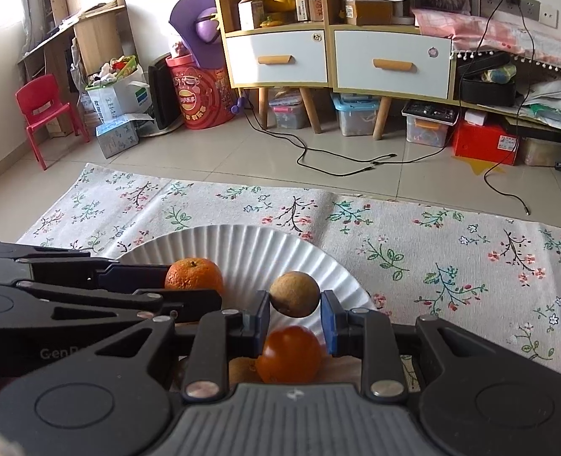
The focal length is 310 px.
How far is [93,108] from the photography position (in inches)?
55.89

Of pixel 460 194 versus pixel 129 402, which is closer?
pixel 129 402

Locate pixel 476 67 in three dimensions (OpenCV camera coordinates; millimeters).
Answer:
(563, -468, 692)

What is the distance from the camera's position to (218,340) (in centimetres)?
7.7

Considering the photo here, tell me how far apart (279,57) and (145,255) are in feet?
3.058

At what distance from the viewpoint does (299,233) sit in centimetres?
25.9

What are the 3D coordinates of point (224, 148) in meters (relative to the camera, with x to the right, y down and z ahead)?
(-0.210, -0.297, 1.136)

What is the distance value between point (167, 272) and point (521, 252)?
0.270m

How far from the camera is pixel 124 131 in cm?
127.3

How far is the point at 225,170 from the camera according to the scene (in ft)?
3.351

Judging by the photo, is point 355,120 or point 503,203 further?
point 355,120

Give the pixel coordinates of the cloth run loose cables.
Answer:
[343, 174]

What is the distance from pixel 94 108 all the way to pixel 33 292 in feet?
5.402

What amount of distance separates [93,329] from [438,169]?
990 mm

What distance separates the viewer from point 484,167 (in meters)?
0.855

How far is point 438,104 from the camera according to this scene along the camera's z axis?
0.872m

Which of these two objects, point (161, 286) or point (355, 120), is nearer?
point (161, 286)

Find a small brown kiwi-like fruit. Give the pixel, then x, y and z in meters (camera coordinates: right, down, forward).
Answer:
[295, 293], at (0.006, 0.028, 0.134)

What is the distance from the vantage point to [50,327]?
75 millimetres
